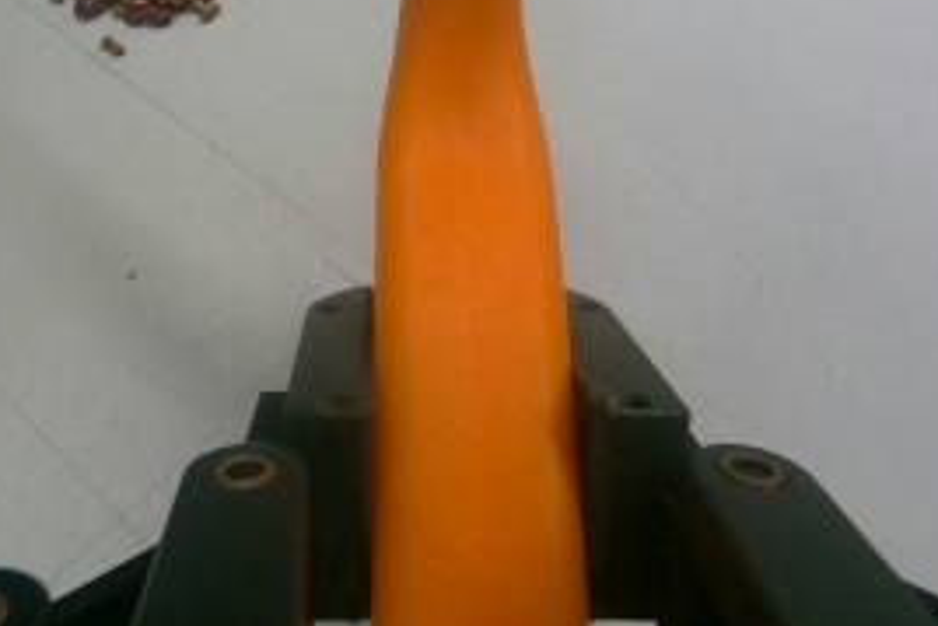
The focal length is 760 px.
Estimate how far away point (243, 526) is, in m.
0.063
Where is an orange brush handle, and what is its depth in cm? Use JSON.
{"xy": [481, 561], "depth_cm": 7.6}
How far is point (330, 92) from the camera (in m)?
0.247
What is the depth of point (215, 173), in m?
0.229
